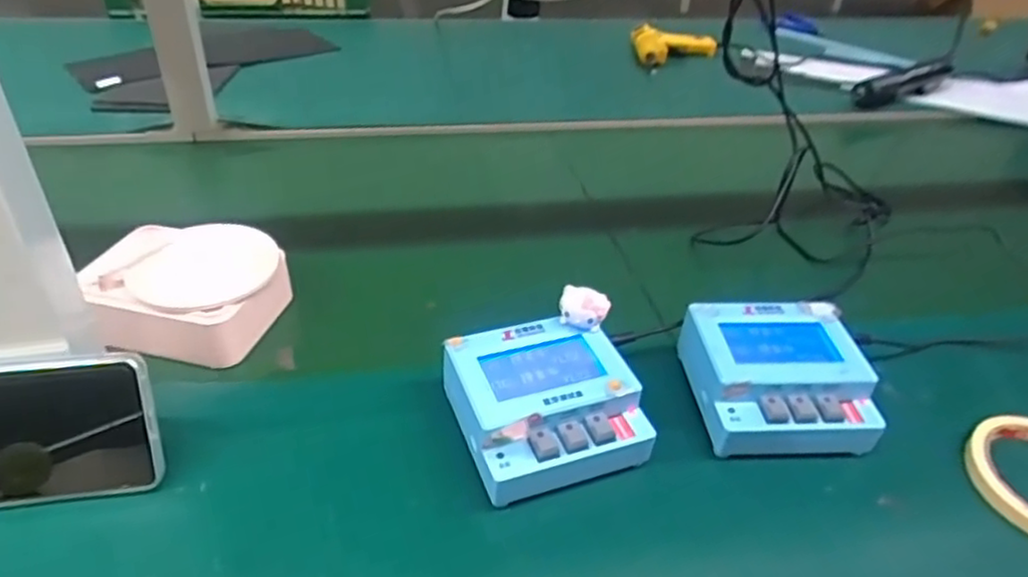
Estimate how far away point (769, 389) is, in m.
0.421
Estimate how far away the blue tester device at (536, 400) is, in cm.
41.3
